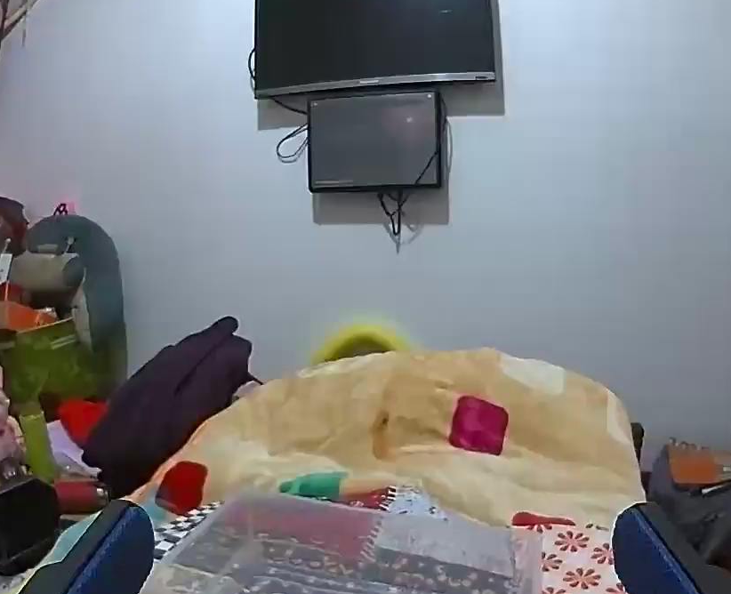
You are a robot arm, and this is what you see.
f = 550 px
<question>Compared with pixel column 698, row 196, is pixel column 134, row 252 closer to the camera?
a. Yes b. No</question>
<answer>b</answer>
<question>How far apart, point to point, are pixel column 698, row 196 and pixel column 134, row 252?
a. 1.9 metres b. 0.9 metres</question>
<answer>a</answer>
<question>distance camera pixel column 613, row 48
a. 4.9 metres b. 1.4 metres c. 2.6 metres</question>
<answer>b</answer>
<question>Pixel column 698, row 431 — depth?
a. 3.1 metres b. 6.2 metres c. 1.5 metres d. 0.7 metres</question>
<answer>c</answer>
